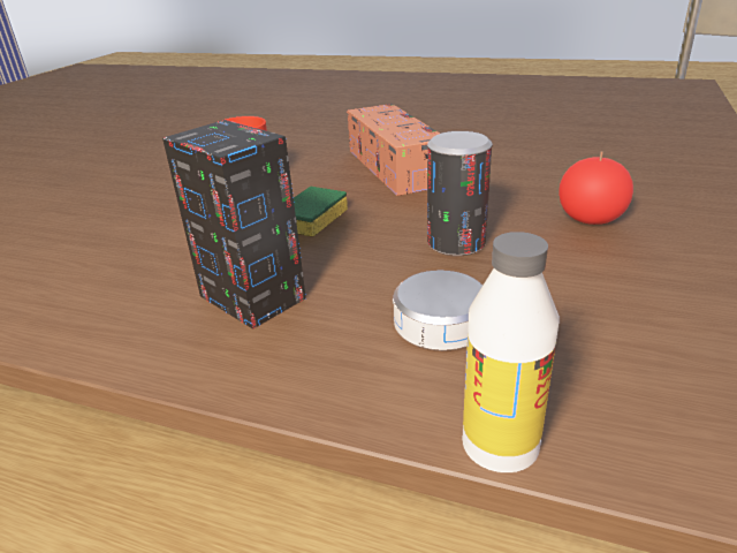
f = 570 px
(1) What is the distance between the camera and the can at (457,192)? No need to be exact. Spell it out.
Solution: Twenty-three inches
(2) What is the distance between the camera and the box at (238,218)? No need to be exact. Spell it out.
Solution: Nineteen inches
(3) What is the distance between the camera and the sponge at (318,209)? No need to be exact. Spell it out.
Solution: Twenty-seven inches
(4) What is the distance between the camera and the spot at (271,217)? No need to be exact. Spell it out.
Solution: Twenty inches
(5) What is the distance between the camera and the spot at (10,309)? No need to be exact. Spell it out.
Solution: Twenty-three inches
(6) What is the distance between the camera and the spot at (441,119)? No need to be exact. Spell it out.
Solution: Forty-three inches
(7) Find the depth of the spot at (488,345). No need to be exact. Spell it out.
Solution: Thirteen inches
(8) depth from camera for the spot at (346,103)
No need to be exact. Spell it out.
Solution: Forty-eight inches
